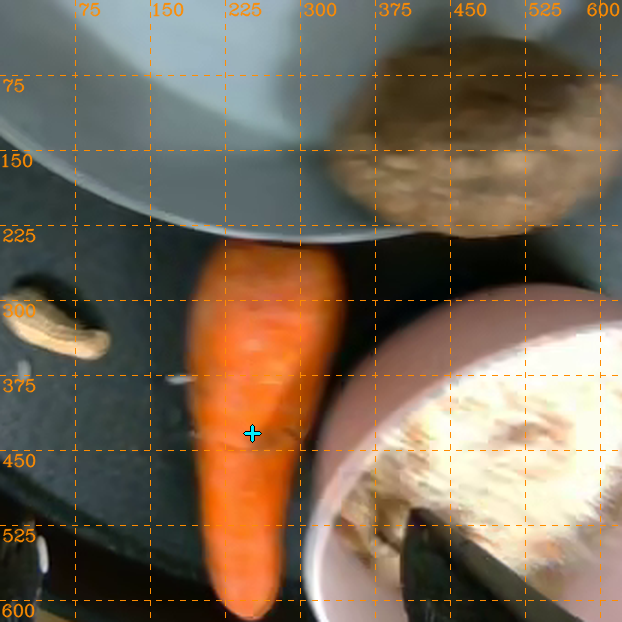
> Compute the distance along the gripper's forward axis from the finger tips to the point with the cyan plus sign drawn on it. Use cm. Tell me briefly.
4.6 centimetres from the fingertips.
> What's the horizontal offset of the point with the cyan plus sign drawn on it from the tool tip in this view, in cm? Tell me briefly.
Maybe 0.7 centimetres to the right.
